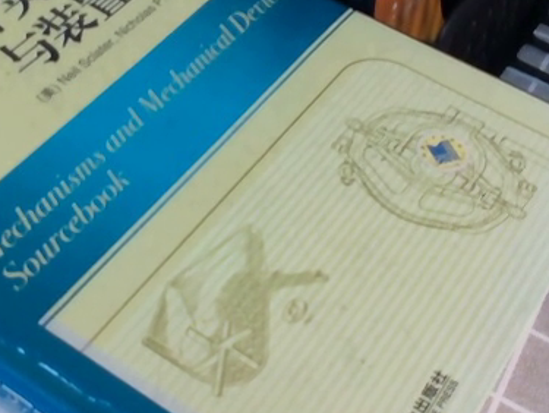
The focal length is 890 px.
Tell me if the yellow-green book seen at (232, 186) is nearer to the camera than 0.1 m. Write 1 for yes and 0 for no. 0
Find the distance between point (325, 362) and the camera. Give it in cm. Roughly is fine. 25 cm
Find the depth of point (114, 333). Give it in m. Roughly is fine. 0.25 m
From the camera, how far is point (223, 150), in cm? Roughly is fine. 29 cm
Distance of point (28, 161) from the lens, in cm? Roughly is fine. 28 cm
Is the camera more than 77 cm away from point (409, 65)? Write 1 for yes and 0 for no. 0
